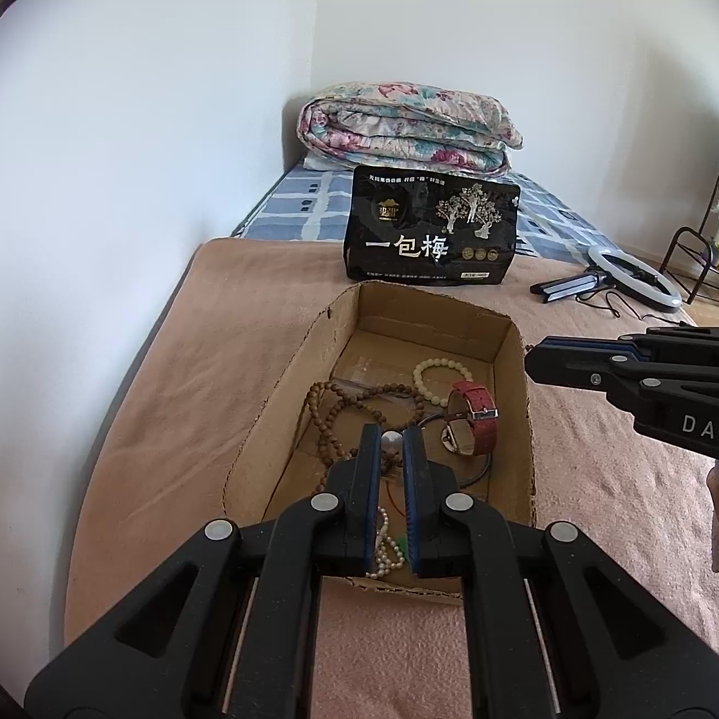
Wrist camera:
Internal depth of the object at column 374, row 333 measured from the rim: 55 millimetres
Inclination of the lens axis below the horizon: 44 deg
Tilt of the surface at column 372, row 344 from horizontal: 3 deg
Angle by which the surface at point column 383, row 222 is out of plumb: 23 deg
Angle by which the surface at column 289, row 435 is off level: 78 deg
